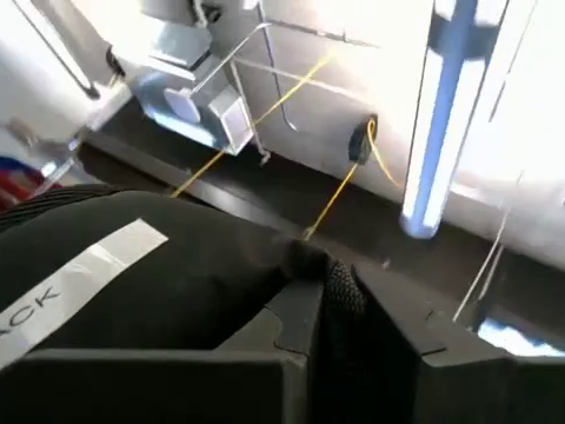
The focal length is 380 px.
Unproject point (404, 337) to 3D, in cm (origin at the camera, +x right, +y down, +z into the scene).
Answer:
(2.1, 2.2, 6.5)

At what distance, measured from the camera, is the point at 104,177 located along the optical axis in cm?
364.8

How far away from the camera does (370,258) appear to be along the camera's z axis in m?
3.043

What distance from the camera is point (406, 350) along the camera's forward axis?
64mm

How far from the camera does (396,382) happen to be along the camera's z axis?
0.070m

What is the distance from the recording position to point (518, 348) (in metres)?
2.593

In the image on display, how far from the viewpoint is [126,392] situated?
0.036 meters

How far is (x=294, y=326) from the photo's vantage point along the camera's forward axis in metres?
0.068

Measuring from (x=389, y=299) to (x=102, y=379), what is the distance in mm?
58

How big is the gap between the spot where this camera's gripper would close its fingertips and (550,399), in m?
0.075

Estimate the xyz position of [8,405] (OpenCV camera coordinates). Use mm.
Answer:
(-26, 18, 37)

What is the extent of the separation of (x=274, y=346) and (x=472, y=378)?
0.029 meters

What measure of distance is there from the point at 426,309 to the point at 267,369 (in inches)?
1.93

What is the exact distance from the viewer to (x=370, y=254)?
3.061 m

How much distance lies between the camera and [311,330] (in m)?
0.068

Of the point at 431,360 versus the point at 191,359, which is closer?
the point at 191,359

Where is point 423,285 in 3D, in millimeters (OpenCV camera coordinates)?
(1096, 572, 2898)

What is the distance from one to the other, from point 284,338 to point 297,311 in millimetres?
10

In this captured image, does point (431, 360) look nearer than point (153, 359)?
No

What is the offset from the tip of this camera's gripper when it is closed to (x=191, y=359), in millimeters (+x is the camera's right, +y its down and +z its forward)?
(-24, -6, -73)

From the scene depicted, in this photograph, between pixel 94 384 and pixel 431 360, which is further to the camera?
pixel 431 360
